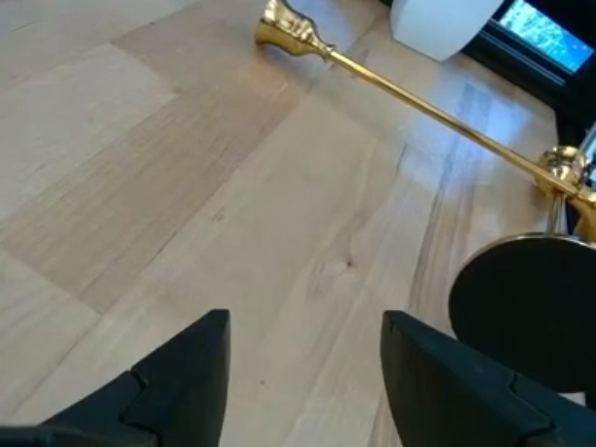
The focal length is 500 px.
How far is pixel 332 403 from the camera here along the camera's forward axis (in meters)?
0.17

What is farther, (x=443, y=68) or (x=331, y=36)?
(x=443, y=68)

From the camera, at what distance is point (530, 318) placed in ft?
0.63

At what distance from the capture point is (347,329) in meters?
0.19

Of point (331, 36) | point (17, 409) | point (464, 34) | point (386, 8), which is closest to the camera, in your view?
point (17, 409)

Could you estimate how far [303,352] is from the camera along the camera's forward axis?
176mm

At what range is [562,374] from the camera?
19.1cm

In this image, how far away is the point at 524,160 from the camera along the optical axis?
31.5 centimetres

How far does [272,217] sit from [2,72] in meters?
0.13

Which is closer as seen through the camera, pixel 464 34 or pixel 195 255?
pixel 195 255

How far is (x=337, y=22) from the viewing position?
16.08 inches

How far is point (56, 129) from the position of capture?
194 mm

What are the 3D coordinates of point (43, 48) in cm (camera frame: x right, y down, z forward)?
(-11.8, -8.1, 22.4)

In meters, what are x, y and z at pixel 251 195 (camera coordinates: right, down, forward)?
(-0.021, -0.012, 0.220)

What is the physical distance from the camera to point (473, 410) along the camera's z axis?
7.0cm

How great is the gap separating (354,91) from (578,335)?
207 millimetres

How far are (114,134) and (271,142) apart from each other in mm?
80

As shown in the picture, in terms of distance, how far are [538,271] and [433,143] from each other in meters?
0.16

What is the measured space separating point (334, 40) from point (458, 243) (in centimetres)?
19.2

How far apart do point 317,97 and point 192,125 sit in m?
0.10

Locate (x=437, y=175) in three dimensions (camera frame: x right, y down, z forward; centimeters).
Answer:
(8.3, -2.8, 30.8)

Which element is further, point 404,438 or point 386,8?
point 386,8

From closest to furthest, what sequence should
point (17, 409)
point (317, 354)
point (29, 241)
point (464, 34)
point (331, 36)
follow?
1. point (17, 409)
2. point (29, 241)
3. point (317, 354)
4. point (331, 36)
5. point (464, 34)
